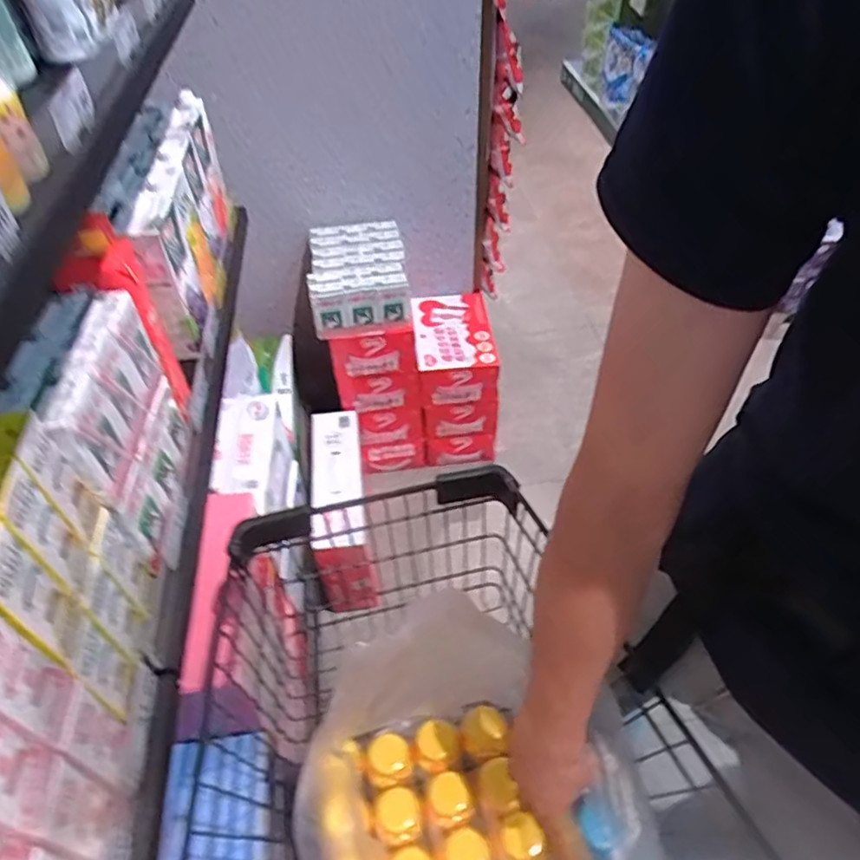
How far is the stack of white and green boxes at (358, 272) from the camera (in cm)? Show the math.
Edges: (360, 222), (360, 329)
Actual size ~ 23.6 cm
Size in the image = 329 - 222 = 107 px
Focal length ~ 630 px
Depth = focal length * actual size / size in the image = 630 * 23.6 / 107 = 139.0 cm
